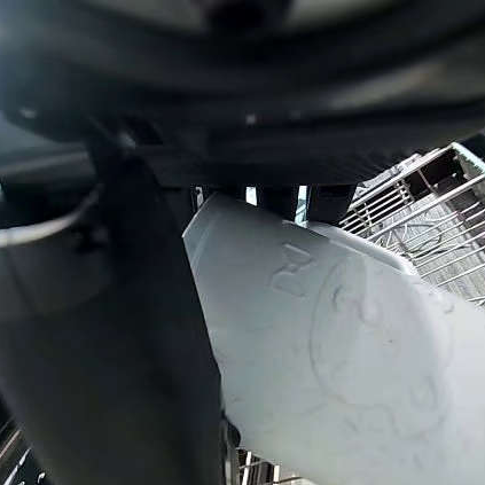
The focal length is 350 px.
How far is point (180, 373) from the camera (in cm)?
6.1
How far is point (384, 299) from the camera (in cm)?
8.5
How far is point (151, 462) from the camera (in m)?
0.063
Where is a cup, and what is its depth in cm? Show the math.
Location: (383, 391)
Edges: (312, 480), (410, 274)
Span in the image = √((410 − 312)² + (480 − 274)²) = 228 px
Real span ≈ 5.7 cm
Depth = focal length × real span ÷ span in the image = 350 × 5.7 ÷ 228 = 8.8 cm
